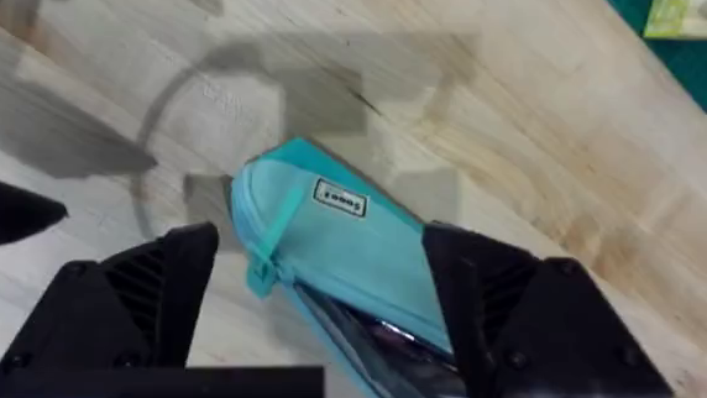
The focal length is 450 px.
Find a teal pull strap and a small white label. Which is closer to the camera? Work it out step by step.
Teal pull strap: at (260, 277), depth ≈ 20.8 cm
Small white label: at (331, 195), depth ≈ 26.0 cm
Comparison: 20.8 < 26.0
Answer: teal pull strap
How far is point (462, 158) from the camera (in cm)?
31.2
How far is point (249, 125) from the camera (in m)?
0.291
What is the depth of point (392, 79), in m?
0.293
